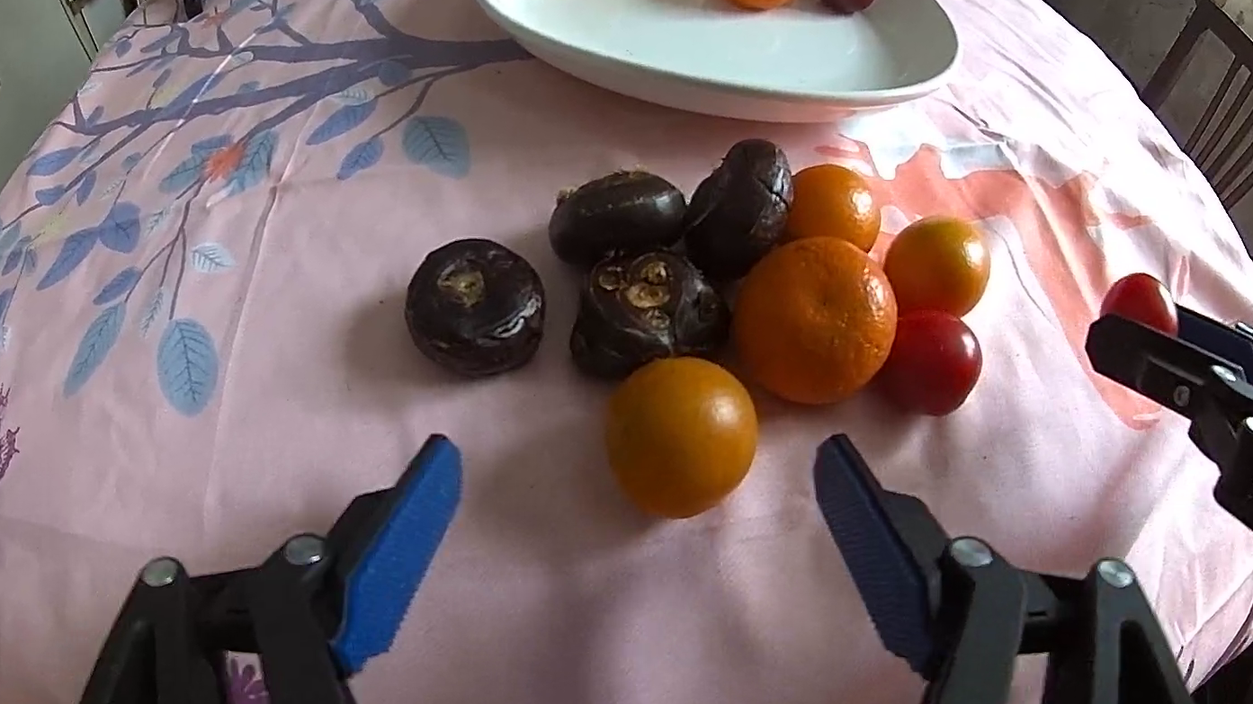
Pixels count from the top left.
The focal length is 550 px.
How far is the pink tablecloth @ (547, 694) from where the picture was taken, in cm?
10.4
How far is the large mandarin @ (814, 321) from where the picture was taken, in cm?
13.1
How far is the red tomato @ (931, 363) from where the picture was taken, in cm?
13.6
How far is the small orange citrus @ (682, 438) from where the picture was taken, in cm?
11.6
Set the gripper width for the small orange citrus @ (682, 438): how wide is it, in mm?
35
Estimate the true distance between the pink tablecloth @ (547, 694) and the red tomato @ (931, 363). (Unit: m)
0.131
